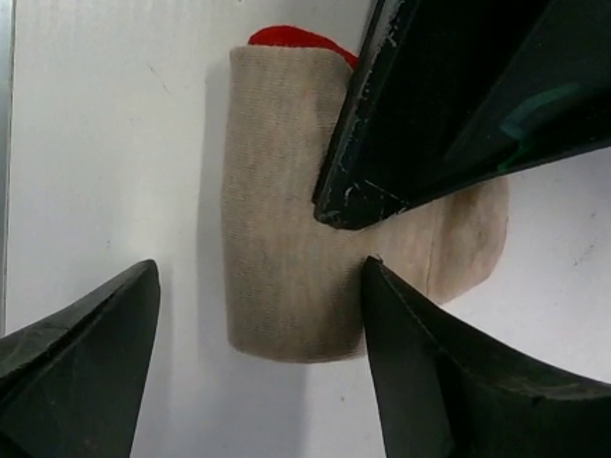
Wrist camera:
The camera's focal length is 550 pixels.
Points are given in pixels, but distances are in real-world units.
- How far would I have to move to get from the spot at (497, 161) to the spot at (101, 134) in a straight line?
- 10.6 cm
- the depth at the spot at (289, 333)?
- 14.8 cm
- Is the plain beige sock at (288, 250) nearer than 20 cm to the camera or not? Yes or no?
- yes
